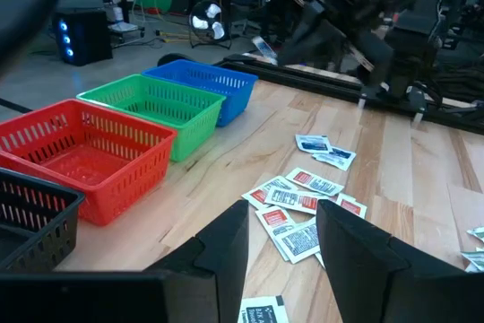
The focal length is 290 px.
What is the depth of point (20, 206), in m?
0.235
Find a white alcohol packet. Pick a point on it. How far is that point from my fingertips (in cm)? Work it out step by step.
Where the fingertips would meet: at (285, 214), depth ≈ 11.0 cm
White alcohol packet: at (303, 178), depth ≈ 35.3 cm
Ahead = object depth - fingertip depth = 35.3 - 11.0 = 24.3 cm
Right of the fingertips ≈ 4.5 cm
Down from the fingertips ≈ -0.2 cm
Distance = sqrt(ahead^2 + right^2 + down^2) = sqrt(24.3^2 + 4.5^2 + (-0.2)^2) = 24.7 cm
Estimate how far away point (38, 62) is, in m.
3.075
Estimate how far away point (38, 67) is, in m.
2.953
